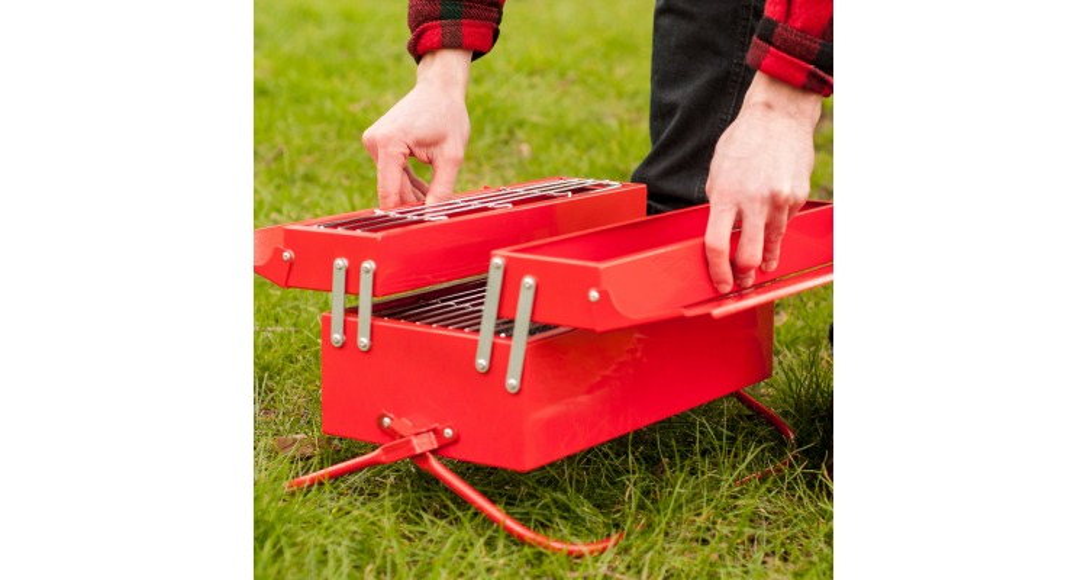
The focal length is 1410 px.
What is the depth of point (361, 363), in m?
0.986
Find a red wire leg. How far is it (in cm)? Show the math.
Position in the image: (447, 477)
Opposite edges: (299, 477), (609, 547)
Apparent size = sqrt((609 - 299)^2 + (547 - 477)^2) = 318 px
Actual size: about 21.7 cm
Distance from the camera = focal length * actual size / apparent size = 1410 * 21.7 / 318 = 96.2 cm
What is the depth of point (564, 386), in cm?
93.7
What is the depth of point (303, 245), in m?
0.983
